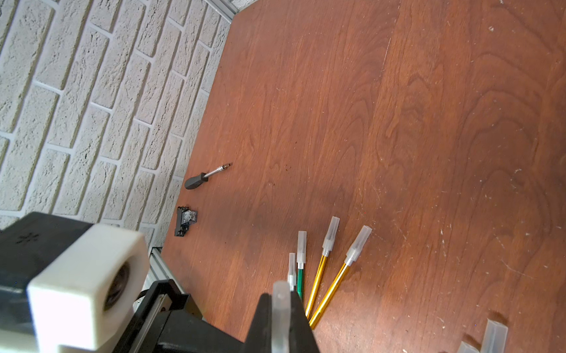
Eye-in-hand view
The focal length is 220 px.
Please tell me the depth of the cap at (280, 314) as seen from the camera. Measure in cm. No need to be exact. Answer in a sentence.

The z-distance from the camera to the cap at (280, 314) is 8 centimeters.

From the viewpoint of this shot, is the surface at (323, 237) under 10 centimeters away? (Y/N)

N

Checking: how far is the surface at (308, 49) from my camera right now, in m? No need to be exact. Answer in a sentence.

The estimated depth of the surface at (308, 49) from the camera is 0.41 meters.

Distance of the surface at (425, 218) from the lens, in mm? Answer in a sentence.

The z-distance from the camera to the surface at (425, 218) is 224 millimeters.

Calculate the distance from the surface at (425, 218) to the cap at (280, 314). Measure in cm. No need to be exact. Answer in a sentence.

The segment joining the surface at (425, 218) and the cap at (280, 314) has a length of 21 centimeters.

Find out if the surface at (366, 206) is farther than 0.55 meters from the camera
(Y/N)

N

